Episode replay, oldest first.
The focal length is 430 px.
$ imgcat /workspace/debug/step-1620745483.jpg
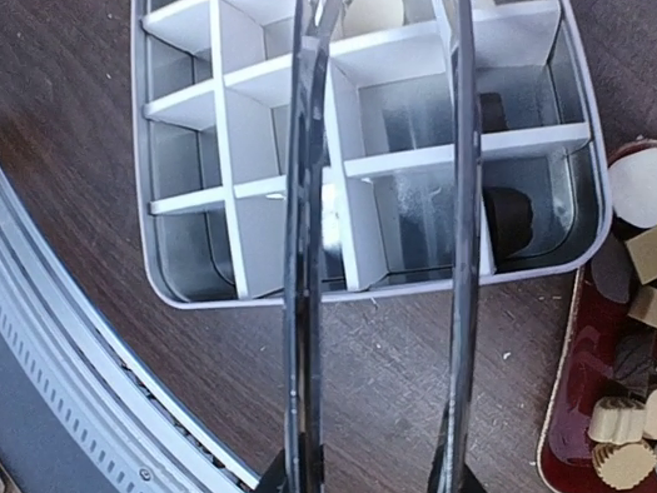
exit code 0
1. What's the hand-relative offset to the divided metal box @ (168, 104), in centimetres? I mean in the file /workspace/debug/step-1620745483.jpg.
left: 8.6, up: 7.4 and forward: 11.2
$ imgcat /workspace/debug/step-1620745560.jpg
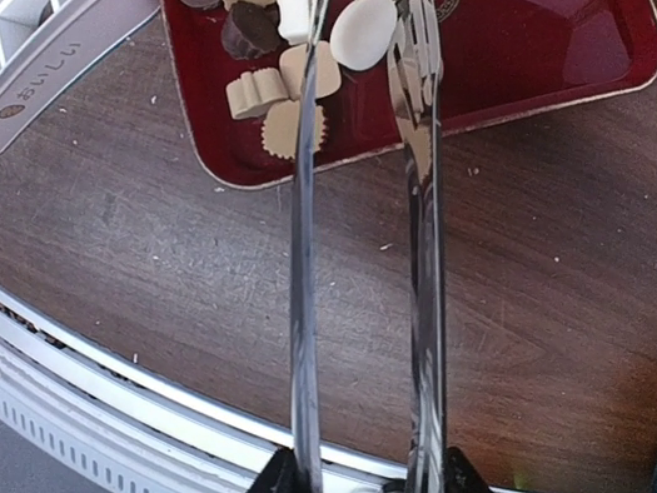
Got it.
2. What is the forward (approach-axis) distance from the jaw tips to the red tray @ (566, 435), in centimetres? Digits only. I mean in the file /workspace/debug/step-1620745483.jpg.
6.0
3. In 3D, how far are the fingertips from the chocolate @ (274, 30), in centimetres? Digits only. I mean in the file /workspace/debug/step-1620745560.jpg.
18.1
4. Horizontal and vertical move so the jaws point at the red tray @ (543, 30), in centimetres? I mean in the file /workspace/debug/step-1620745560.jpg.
right: 8.9 and up: 11.0
